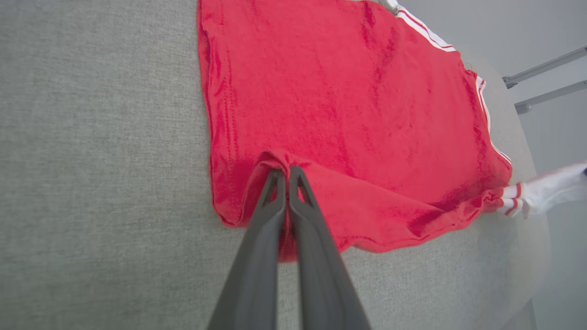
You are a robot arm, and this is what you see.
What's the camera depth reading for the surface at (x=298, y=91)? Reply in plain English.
From where the picture was taken, the surface at (x=298, y=91) is about 18.9 cm away.
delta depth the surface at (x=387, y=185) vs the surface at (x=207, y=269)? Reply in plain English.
Relative to the camera, the surface at (x=387, y=185) is deeper than the surface at (x=207, y=269) by 7.5 cm.
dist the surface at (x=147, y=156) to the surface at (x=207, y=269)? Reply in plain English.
Taking depth into account, the surface at (x=147, y=156) and the surface at (x=207, y=269) are 7.6 cm apart.
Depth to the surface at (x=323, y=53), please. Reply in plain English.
The range from the camera to the surface at (x=323, y=53) is 21.2 cm.
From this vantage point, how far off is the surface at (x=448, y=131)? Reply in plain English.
The photo places the surface at (x=448, y=131) at a depth of 28.6 cm.
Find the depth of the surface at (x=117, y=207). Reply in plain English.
The surface at (x=117, y=207) appears at a camera distance of 12.0 cm.
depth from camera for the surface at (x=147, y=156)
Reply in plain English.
The surface at (x=147, y=156) is at a depth of 13.2 cm.
